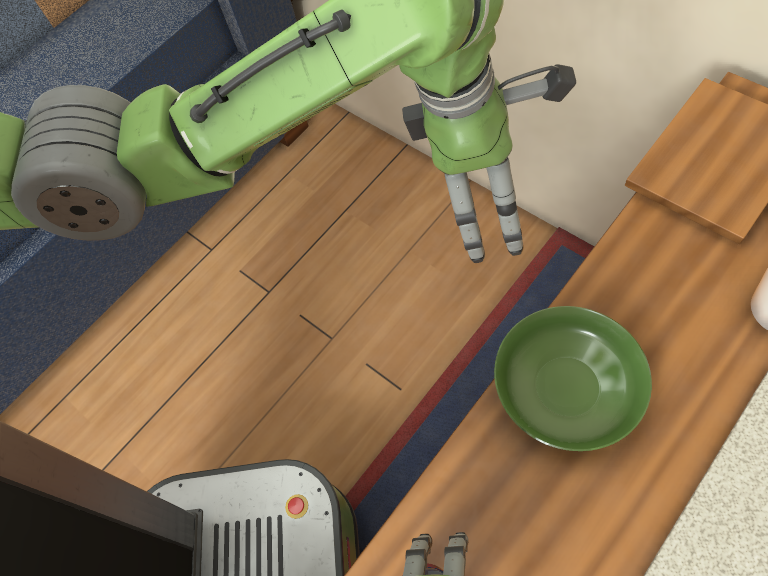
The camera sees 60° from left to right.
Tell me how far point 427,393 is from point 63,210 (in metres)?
1.258

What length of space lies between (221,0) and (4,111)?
0.575 m

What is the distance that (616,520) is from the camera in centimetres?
79.5

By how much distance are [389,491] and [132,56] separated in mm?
1199

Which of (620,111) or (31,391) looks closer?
(620,111)

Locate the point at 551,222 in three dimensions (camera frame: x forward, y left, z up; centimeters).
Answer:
(186.8, -46.8, 18.3)

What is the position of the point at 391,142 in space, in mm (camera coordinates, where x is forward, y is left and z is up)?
(2082, -23, 454)

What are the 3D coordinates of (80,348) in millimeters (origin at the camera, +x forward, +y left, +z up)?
(1874, 852, -170)

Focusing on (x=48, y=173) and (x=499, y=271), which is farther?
(x=499, y=271)

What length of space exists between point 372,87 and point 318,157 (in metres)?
0.283

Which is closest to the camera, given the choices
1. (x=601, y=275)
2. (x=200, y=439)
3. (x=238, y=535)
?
(x=601, y=275)

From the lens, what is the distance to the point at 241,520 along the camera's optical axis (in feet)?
4.426

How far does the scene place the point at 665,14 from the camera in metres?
1.141

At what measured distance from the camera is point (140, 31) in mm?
1630

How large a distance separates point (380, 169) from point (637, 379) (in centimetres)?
133.3

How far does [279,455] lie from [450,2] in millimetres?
1432

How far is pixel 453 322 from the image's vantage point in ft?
5.830

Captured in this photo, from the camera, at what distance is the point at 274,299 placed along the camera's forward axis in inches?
73.76

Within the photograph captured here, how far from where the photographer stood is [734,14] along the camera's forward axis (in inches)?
41.73

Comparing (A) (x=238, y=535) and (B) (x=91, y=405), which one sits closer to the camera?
(A) (x=238, y=535)

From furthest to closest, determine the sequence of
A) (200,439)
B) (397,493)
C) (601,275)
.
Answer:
(200,439)
(397,493)
(601,275)

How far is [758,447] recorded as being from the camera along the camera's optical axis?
802mm

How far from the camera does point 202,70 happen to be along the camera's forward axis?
5.711 feet
